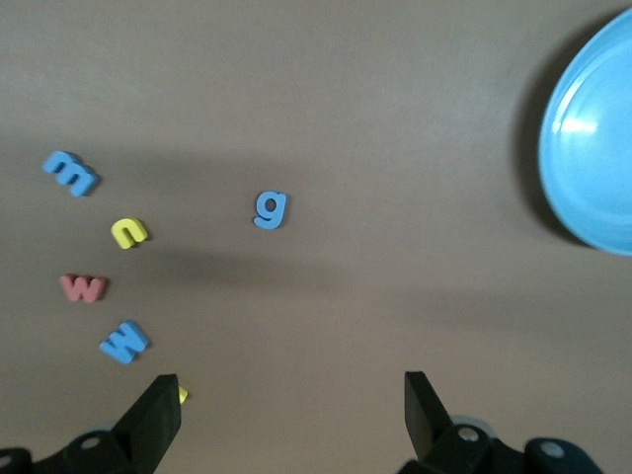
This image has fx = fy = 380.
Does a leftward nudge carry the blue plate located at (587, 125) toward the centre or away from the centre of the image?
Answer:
toward the centre
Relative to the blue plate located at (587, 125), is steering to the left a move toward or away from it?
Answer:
away from
